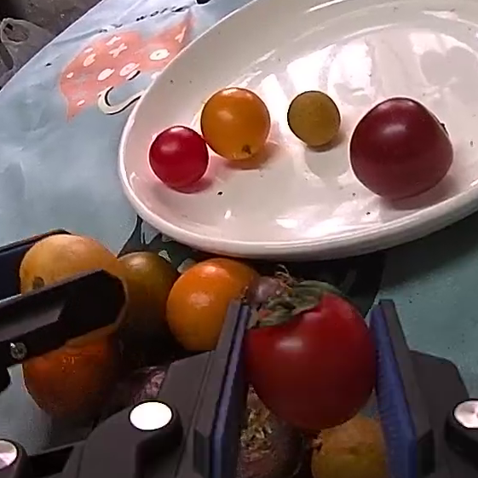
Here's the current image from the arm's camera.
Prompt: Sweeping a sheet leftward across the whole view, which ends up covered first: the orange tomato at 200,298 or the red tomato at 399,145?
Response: the red tomato

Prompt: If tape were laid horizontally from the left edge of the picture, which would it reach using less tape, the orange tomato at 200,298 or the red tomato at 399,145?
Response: the orange tomato

